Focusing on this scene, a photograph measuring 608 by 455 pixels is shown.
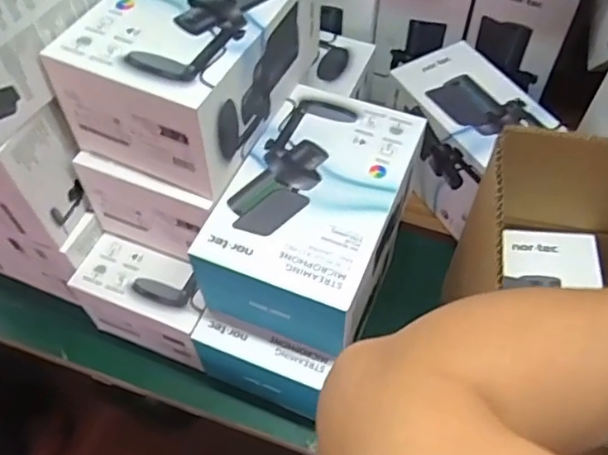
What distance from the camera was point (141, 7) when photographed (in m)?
0.500

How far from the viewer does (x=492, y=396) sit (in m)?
0.249

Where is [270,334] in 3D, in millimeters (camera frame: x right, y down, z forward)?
(-33, 107, 581)

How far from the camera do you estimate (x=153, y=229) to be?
0.595 meters

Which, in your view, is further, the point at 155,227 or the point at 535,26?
the point at 535,26

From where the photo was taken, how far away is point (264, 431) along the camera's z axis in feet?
2.112

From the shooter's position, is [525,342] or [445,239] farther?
[445,239]

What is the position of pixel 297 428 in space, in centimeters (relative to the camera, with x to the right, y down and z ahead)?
(-0.7, 22.1, 64.2)

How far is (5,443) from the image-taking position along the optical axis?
1.305m

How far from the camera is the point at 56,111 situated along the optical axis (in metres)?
0.532

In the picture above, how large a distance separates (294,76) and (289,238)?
20.3cm

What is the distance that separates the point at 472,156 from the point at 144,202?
1.145 ft

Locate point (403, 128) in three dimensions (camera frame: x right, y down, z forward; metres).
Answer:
(0.099, -0.099, 0.579)

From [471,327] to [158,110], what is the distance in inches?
11.78

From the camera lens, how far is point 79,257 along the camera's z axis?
62.0cm

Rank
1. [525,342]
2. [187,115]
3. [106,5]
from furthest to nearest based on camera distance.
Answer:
[106,5] > [187,115] > [525,342]

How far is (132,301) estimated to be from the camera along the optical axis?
0.607m

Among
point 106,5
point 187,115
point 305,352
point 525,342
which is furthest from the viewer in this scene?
point 305,352

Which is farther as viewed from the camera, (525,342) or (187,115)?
(187,115)

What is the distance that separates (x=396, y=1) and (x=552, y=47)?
202mm

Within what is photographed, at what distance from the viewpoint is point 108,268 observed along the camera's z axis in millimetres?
627

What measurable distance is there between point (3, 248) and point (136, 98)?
1.058 feet

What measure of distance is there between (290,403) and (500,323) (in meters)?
0.385
